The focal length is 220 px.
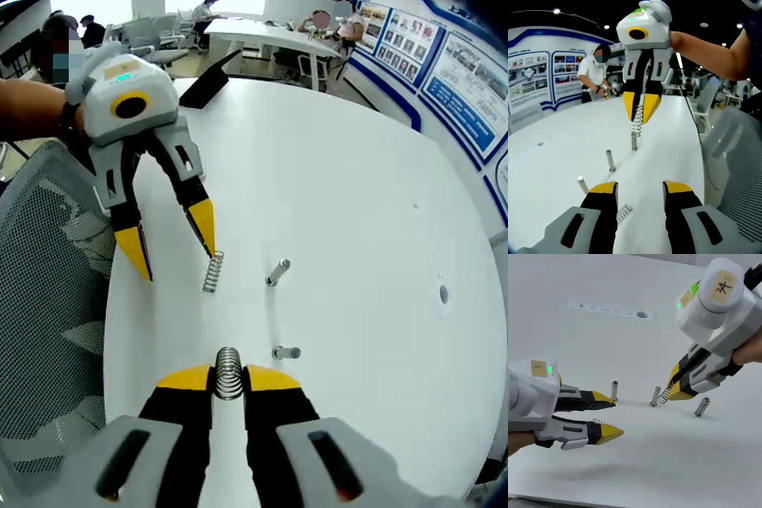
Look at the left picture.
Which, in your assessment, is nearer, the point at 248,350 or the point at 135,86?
the point at 135,86

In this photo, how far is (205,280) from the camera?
0.873ft

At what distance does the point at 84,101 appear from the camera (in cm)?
9.1

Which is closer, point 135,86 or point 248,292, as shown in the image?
point 135,86

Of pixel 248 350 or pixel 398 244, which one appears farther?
pixel 398 244

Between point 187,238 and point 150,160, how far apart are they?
181mm

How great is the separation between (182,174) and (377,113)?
844 mm

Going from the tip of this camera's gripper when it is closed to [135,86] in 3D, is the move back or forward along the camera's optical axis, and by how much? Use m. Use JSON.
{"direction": "back", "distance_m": 0.024}

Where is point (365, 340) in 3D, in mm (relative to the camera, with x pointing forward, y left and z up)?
(270, -160, -118)

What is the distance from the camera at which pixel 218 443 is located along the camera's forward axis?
0.19 m

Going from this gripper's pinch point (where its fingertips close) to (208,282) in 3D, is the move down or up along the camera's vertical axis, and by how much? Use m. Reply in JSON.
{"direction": "up", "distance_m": 0.031}

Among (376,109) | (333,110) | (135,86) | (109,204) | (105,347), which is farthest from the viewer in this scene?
(376,109)

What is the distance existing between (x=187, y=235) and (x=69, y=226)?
0.547 feet

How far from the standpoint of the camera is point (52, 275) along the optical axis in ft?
0.61

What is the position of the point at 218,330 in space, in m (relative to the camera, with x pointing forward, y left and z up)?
(0.246, 0.040, -0.089)

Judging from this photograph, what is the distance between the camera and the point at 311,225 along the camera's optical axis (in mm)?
332

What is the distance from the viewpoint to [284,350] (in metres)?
0.22

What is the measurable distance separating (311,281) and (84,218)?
32.7cm

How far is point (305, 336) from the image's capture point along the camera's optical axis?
0.26 metres

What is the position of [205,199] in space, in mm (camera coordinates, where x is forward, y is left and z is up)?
(177, 39, 45)

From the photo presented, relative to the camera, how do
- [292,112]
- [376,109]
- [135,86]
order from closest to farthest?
1. [135,86]
2. [292,112]
3. [376,109]

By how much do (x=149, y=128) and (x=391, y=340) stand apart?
40.1 centimetres

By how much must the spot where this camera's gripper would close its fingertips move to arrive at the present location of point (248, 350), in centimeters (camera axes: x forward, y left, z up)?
(11.9, -0.5, -4.6)

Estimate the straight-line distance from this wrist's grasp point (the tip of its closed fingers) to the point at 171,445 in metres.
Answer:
0.09

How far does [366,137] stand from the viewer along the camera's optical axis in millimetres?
504

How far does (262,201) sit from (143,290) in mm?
211

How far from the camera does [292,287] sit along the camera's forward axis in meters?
0.28
